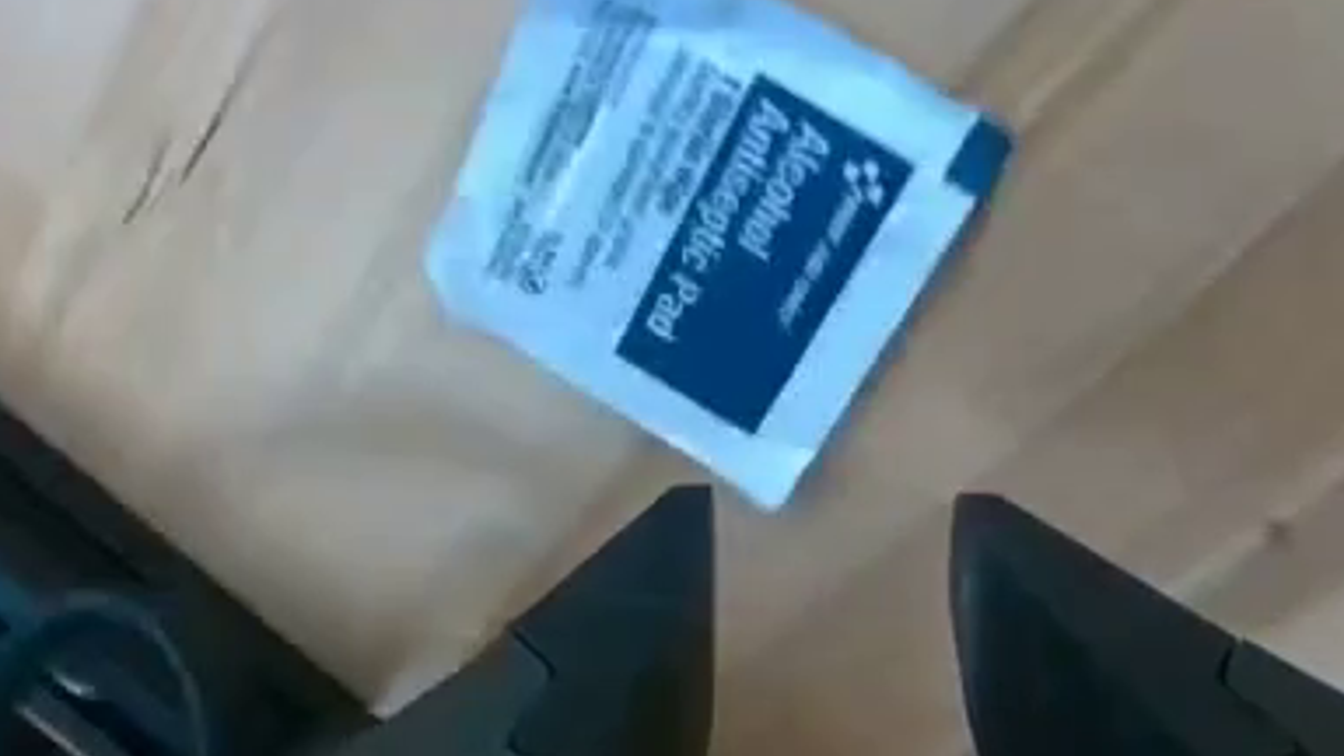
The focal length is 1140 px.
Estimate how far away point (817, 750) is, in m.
0.146
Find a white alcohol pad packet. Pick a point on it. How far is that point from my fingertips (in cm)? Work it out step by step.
Where the fingertips would meet: at (852, 559), depth ≈ 11.0 cm
White alcohol pad packet: at (726, 180), depth ≈ 12.0 cm
Forward = object depth - fingertip depth = 12.0 - 11.0 = 1.0 cm
Right of the fingertips ≈ -1.2 cm
Down from the fingertips ≈ -3.8 cm
Total distance = √(forward² + right² + down²) = √(1.0² + (-1.2)² + (-3.8)²) = 4.1 cm
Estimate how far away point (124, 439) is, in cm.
15.6
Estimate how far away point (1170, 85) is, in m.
0.105
